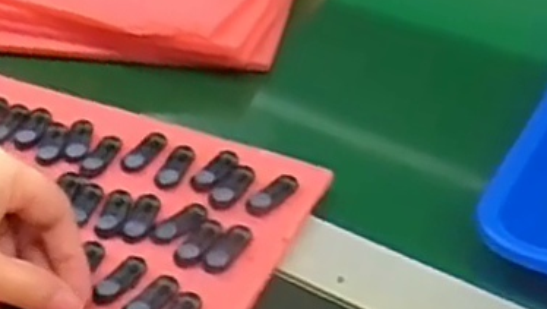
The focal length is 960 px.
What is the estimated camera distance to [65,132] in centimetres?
53.7

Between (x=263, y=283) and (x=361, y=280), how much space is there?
47 millimetres

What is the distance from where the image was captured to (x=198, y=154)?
20.27 inches

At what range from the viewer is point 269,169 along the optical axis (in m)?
0.503

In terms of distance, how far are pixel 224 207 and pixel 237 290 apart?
0.056 m

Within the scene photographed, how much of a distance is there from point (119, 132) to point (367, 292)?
0.173 m

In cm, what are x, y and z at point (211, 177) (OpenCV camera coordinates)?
(-3.2, 1.2, 50.2)

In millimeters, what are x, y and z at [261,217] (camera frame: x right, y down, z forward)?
(-6, 31, 480)

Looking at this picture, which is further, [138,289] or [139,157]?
[139,157]

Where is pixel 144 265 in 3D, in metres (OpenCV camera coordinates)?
(-0.062, 0.053, 0.460)

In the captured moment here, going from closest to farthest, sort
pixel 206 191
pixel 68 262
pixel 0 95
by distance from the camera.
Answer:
pixel 68 262, pixel 206 191, pixel 0 95

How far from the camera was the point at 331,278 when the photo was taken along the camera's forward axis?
457mm

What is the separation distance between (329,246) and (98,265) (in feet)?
0.369

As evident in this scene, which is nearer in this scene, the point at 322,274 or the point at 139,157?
the point at 322,274

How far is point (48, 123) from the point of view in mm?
544

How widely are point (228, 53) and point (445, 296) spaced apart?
222 mm

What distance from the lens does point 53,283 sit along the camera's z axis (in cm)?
41.9

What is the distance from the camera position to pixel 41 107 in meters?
0.556

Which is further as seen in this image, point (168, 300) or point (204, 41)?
point (204, 41)

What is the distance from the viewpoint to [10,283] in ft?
1.310

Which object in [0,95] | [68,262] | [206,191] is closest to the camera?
[68,262]

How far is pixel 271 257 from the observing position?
1.514 feet

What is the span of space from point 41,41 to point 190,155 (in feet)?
0.522
